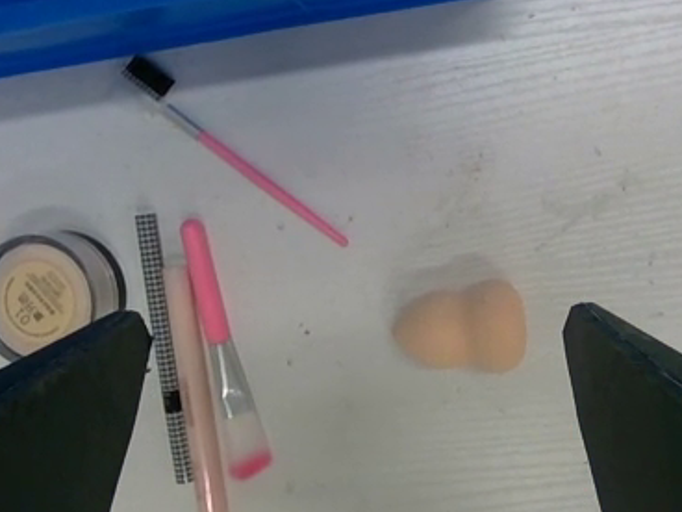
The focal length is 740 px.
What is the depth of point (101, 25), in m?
0.29
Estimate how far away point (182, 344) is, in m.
0.34
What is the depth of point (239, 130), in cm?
33.8
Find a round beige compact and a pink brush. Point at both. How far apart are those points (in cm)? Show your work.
Round beige compact: pixel (45, 284), depth ~ 32.9 cm
Pink brush: pixel (247, 448), depth ~ 34.4 cm
Difference in the image plane ~ 11.8 cm
Depth difference = 34.4 - 32.9 = 1.5 cm
Total distance = sqrt(difference in the image plane**2 + depth difference**2) = sqrt(11.8**2 + 1.5**2) = 11.9 cm
